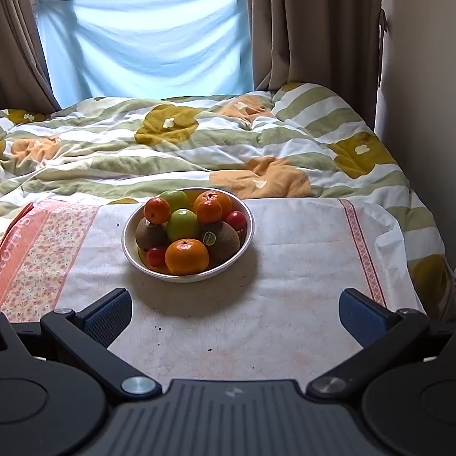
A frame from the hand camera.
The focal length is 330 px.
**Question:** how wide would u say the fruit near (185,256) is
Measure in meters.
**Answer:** 0.059 meters

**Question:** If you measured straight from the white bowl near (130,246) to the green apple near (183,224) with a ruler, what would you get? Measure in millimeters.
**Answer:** 91 millimeters

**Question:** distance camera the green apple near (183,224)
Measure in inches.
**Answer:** 18.4 inches

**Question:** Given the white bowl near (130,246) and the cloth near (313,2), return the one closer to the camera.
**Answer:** the white bowl

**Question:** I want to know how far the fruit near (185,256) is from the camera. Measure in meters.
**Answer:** 0.421 meters

